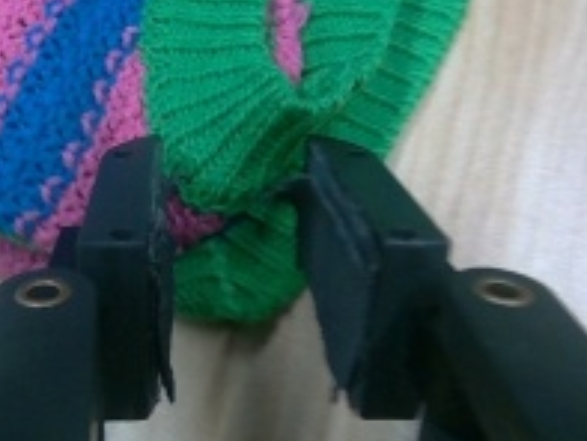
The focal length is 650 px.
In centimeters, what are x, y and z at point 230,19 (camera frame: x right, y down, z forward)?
(-1.1, -3.4, 10.9)

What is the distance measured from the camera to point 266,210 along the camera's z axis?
0.338ft

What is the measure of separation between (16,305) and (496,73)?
0.102 meters

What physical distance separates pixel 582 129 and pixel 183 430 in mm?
89

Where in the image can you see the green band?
(257, 70)

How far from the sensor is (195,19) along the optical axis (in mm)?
109

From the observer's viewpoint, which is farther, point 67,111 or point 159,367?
point 67,111

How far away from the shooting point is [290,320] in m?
0.099

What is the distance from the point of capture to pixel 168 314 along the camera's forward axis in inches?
3.42

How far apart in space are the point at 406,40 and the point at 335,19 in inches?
0.54

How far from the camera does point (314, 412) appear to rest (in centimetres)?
10.4

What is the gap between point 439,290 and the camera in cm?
7.7

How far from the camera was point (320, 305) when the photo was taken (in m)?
0.095

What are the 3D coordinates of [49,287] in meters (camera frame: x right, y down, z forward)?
(-0.028, 0.008, 0.071)

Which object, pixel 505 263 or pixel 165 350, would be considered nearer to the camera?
pixel 165 350

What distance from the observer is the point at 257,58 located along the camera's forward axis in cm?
10.5

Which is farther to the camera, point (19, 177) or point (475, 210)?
point (475, 210)
